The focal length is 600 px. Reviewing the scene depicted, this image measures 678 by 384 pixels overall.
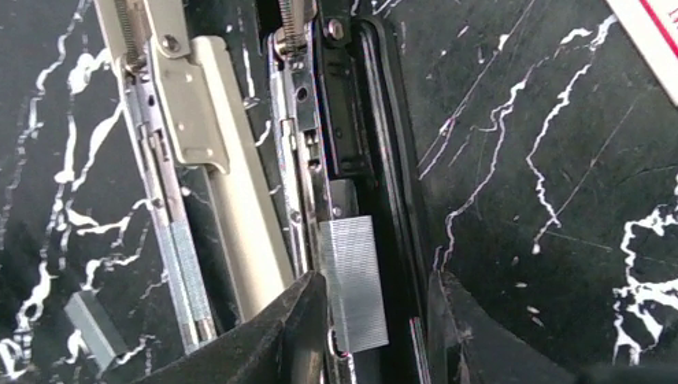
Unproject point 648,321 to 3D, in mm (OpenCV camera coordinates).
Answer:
(81, 34, 146)

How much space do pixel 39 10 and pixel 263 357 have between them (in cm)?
25.5

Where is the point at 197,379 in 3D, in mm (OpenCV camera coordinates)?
(-19, 25, 82)

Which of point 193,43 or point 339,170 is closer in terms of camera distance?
point 339,170

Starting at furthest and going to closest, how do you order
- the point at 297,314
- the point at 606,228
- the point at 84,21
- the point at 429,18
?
the point at 84,21 → the point at 429,18 → the point at 606,228 → the point at 297,314

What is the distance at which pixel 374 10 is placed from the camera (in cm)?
18.7

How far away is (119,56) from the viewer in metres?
0.215

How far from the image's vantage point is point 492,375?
7.8 cm

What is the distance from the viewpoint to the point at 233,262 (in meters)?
0.202

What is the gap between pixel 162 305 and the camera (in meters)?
0.255

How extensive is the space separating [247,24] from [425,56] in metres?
0.072

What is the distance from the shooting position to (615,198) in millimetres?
149

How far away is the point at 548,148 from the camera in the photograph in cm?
15.9

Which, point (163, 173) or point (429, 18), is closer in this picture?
point (429, 18)

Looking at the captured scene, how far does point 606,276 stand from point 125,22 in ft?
0.578

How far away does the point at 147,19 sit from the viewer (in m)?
0.210

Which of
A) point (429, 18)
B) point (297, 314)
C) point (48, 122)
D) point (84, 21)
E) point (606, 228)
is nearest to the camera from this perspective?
point (297, 314)

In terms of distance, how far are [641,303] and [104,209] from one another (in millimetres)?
220

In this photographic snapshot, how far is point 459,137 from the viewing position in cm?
17.4

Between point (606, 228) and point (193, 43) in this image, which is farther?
point (193, 43)

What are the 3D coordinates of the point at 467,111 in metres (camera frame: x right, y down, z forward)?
(0.038, -0.023, 0.172)
